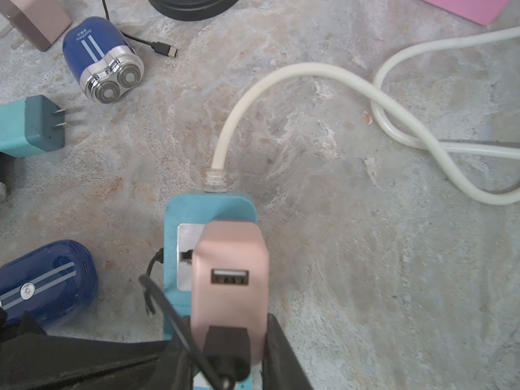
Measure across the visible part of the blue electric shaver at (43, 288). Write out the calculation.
Physical size ≈ 5.3 cm
Edge pixels: (27, 253), (60, 322)
Size in the image = √((60 - 27)² + (322 - 253)²) = 76 px
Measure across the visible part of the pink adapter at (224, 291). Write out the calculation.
Physical size ≈ 2.6 cm
Edge pixels: (191, 290), (267, 293)
Size in the image = √((267 - 191)² + (293 - 290)²) = 76 px
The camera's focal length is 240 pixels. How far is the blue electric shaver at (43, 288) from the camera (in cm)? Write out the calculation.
Distance from the camera = focal length × physical size / size in the image = 240 × 5.3 / 76 = 16.7 cm
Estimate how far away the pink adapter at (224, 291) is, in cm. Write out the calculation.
Distance from the camera = focal length × physical size / size in the image = 240 × 2.6 / 76 = 8.2 cm
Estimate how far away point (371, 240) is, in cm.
18.3
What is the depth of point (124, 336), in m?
0.187
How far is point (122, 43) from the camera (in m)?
0.209
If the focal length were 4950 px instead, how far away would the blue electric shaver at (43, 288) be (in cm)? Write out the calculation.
Distance from the camera = focal length × physical size / size in the image = 4950 × 5.3 / 76 = 345.2 cm
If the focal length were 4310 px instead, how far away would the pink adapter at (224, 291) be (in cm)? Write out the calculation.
Distance from the camera = focal length × physical size / size in the image = 4310 × 2.6 / 76 = 147.4 cm
